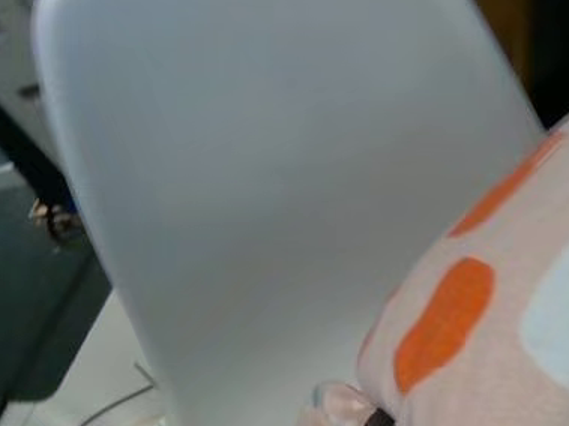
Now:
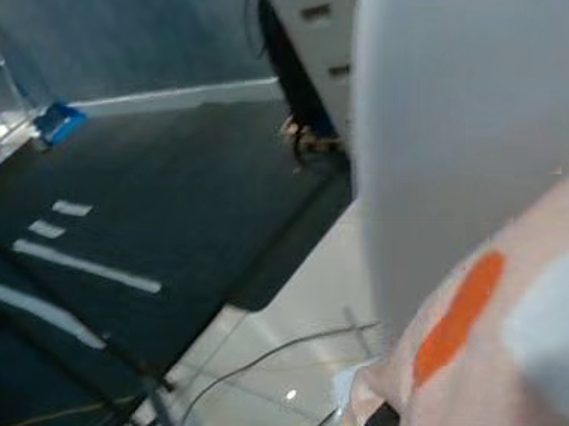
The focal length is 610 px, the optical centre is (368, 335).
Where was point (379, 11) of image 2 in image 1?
[75, 77]
